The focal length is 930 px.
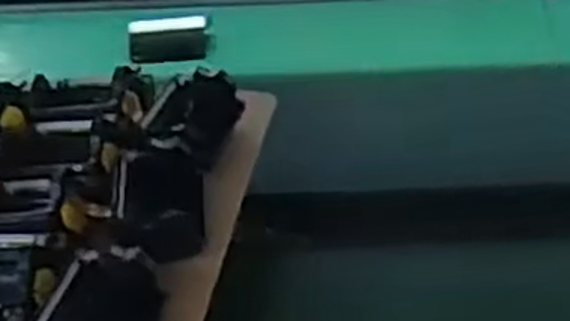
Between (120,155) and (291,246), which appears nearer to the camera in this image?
(120,155)

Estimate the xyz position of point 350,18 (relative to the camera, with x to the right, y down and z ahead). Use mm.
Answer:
(63, -138, 895)

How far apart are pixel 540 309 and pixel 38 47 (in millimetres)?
511

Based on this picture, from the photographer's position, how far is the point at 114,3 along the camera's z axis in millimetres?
938

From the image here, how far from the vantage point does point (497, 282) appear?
0.776m

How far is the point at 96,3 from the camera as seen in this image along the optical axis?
3.075 ft

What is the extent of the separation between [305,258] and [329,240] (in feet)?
0.082

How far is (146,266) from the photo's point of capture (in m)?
0.519

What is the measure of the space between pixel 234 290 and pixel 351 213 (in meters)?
0.116

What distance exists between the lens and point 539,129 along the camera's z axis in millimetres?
797

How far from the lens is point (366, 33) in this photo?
88.2 centimetres

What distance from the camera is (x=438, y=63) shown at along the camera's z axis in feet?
2.819

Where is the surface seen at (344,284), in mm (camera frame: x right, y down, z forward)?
(50, 103, 782)

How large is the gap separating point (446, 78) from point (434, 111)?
42 mm

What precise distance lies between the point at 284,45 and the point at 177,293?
1.298ft

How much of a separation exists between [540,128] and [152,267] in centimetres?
41.1

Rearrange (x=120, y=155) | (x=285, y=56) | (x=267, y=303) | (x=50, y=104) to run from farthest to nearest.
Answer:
(x=285, y=56) → (x=267, y=303) → (x=50, y=104) → (x=120, y=155)

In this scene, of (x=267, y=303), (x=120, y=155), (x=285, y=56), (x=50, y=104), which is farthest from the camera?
(x=285, y=56)

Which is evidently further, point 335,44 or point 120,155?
point 335,44

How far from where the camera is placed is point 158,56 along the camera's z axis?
838 millimetres

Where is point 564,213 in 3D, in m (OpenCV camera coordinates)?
(0.235, 0.045, 0.764)

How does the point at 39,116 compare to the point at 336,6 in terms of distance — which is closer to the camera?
the point at 39,116

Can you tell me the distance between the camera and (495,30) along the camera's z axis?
865 millimetres
